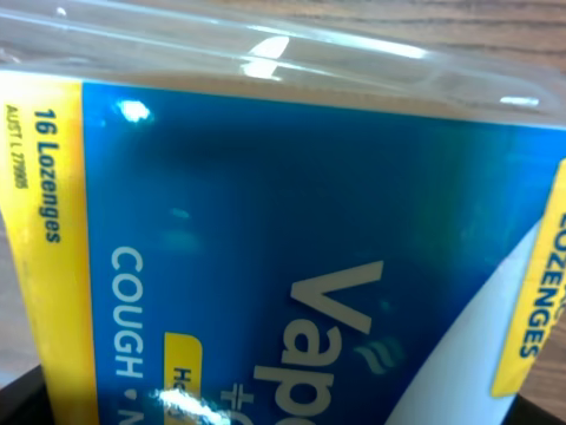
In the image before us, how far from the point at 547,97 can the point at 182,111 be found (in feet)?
0.68

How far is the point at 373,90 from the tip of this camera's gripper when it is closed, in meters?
0.15

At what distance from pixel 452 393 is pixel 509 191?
0.102ft

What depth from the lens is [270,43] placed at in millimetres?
196

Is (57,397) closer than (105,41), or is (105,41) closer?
(57,397)

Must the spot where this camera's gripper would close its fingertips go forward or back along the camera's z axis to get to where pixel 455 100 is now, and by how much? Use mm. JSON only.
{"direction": "forward", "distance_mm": 100}

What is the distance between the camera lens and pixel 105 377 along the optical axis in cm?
5.9

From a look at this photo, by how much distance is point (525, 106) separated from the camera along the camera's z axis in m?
0.19

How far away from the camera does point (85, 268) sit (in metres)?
0.05

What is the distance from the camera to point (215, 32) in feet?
0.64

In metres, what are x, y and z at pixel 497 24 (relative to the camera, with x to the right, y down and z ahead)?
(0.102, -0.090, 0.189)

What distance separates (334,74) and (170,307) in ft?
0.56

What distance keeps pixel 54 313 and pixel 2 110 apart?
30 millimetres

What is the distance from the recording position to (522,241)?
0.171 ft

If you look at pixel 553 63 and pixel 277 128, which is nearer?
pixel 277 128

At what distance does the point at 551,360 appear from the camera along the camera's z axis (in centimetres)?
21.8

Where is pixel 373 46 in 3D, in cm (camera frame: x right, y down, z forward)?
(4.5, -8.3, 19.4)

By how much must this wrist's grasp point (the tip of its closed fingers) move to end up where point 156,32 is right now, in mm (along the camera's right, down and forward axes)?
(-60, -130, 103)

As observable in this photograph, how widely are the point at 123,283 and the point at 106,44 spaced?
192mm

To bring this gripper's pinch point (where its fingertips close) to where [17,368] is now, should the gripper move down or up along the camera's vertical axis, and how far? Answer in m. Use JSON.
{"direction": "down", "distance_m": 0.069}

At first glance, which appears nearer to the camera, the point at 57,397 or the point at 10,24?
the point at 57,397

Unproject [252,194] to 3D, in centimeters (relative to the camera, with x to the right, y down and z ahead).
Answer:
(-0.4, -0.2, 4.9)

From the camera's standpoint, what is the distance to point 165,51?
19.9 centimetres

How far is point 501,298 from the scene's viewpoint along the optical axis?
5.5 centimetres

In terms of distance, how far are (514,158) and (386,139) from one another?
1.6 cm
